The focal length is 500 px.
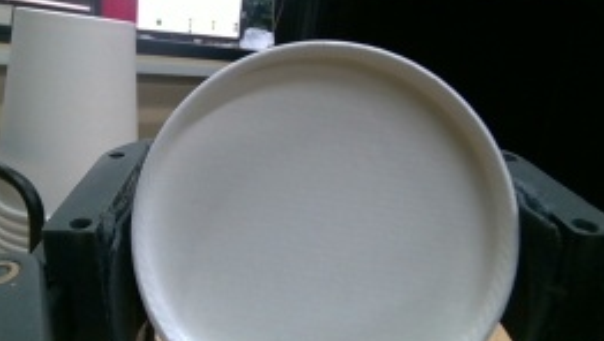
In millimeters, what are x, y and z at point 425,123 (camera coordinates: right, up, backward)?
(22, 9, -94)

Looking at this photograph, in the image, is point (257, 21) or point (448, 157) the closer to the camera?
point (448, 157)

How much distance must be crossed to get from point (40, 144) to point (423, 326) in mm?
185

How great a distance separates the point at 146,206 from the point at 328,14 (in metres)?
1.527

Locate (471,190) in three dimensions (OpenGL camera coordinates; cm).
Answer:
(3.0, -0.4, -9.3)

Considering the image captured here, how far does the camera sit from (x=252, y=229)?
0.298 feet

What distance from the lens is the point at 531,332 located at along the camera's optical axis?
0.281 feet

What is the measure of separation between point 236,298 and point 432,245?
0.119 feet

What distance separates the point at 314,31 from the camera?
146.8 centimetres

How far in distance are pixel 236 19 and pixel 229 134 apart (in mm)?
2198

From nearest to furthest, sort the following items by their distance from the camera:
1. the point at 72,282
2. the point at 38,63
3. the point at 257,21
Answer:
the point at 72,282 → the point at 38,63 → the point at 257,21

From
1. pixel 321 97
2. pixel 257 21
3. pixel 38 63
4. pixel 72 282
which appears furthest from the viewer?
pixel 257 21

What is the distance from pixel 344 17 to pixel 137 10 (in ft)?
2.923

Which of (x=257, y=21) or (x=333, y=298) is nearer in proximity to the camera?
(x=333, y=298)

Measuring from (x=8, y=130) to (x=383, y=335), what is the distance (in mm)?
200

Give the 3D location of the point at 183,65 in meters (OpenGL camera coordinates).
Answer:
(-0.411, 0.362, -1.696)

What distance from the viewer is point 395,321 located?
89 millimetres

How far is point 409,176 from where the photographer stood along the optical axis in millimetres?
93

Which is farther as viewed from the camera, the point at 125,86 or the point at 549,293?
the point at 125,86

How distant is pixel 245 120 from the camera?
9.3cm

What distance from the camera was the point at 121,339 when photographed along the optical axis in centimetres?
7.9

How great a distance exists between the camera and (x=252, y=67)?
3.56 inches

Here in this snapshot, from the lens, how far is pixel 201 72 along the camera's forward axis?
1756 millimetres
